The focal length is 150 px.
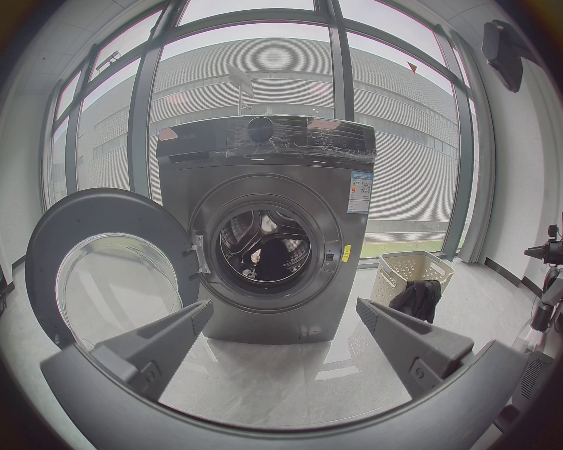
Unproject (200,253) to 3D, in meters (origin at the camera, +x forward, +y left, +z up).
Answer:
(0.427, 0.246, -0.089)

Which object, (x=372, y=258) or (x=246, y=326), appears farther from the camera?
(x=372, y=258)

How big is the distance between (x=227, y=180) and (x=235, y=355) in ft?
2.266

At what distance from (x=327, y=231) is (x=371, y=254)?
1.035 meters

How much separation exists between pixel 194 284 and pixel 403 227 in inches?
60.67

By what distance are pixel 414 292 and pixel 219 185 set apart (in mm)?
740

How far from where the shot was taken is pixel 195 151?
0.323 metres

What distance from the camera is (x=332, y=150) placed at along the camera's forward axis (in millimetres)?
329

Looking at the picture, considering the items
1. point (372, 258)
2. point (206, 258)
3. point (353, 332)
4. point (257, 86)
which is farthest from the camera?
point (372, 258)

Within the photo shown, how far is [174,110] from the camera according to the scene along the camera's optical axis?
83.1cm

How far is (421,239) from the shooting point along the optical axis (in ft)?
3.810

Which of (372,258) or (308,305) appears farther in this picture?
(372,258)

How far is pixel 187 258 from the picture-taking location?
0.366 meters

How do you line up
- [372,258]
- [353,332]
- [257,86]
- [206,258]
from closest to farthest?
[206,258], [353,332], [257,86], [372,258]

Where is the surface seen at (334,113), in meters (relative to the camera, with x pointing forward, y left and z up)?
(0.862, -0.360, 0.755)

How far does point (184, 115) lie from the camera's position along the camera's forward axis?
858 mm

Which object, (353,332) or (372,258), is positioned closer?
(353,332)

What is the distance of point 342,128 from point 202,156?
1.158 feet

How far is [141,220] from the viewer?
25.3 centimetres

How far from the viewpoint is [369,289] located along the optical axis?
908 mm

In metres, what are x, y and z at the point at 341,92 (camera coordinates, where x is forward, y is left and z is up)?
(0.720, -0.376, 0.826)

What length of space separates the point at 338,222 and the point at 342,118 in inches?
30.47

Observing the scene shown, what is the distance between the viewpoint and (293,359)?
0.508m
